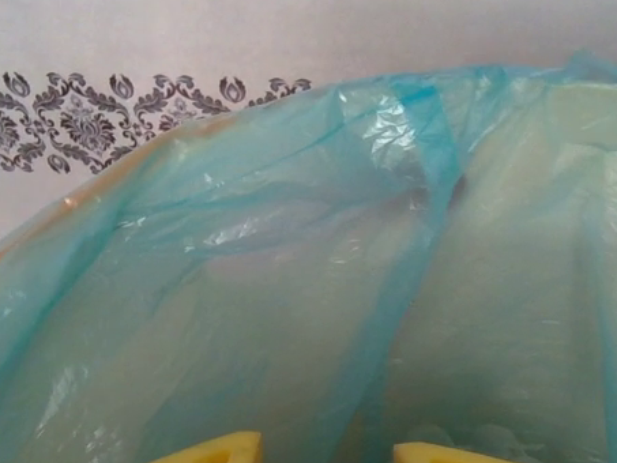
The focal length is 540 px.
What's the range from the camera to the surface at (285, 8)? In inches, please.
It's roughly 9.5 in from the lens.

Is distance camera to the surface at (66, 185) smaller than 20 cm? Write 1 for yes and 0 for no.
0

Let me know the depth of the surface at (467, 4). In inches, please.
Roughly 9.0 in.

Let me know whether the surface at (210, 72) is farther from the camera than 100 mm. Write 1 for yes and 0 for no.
1

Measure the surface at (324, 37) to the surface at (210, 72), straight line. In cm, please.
Somewhere around 6.1 cm.

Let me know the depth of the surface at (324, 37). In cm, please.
Somewhere near 24.9 cm.

